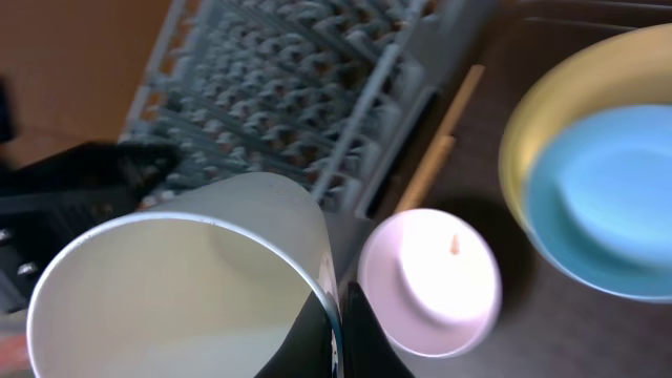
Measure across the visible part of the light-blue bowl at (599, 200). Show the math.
Physical size ≈ 12.2 cm
Edge pixels: (598, 112), (598, 289)
Size in pixels = 289 − 112 = 177 px
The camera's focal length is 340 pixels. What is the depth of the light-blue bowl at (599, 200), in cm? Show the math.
Depth = focal length × physical size ÷ size in pixels = 340 × 12.2 ÷ 177 = 23.4 cm
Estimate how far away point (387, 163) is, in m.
0.34
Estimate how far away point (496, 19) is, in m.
0.33
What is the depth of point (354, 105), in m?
0.40
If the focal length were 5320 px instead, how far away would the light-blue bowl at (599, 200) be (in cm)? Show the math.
Depth = focal length × physical size ÷ size in pixels = 5320 × 12.2 ÷ 177 = 366.7 cm
